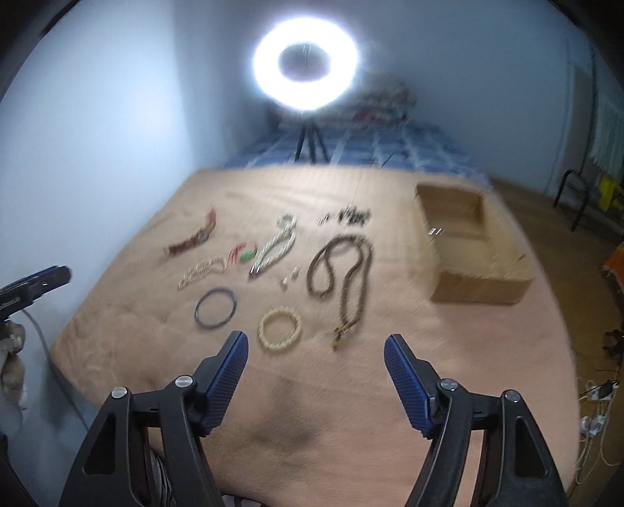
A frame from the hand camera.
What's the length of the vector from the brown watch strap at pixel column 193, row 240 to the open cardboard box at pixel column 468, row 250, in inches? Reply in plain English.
Straight-line distance, the brown watch strap at pixel column 193, row 240 to the open cardboard box at pixel column 468, row 250: 21.1 in.
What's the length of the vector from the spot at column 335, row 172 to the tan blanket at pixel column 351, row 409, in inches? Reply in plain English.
Straight-line distance, the spot at column 335, row 172 to the tan blanket at pixel column 351, row 409: 23.1 in.
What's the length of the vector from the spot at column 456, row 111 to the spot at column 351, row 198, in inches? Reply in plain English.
Straight-line distance, the spot at column 456, row 111 to the spot at column 351, row 198: 57.2 in.
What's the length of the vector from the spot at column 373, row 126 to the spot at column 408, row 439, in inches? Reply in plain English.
Straight-line distance, the spot at column 373, row 126 to the spot at column 408, row 439: 50.2 in.
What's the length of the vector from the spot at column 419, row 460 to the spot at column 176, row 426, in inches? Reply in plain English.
Straight-line distance, the spot at column 419, row 460 to the spot at column 176, row 426: 9.7 in.
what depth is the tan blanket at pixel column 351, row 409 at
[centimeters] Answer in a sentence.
Looking through the camera, the tan blanket at pixel column 351, row 409 is about 22.6 cm away.
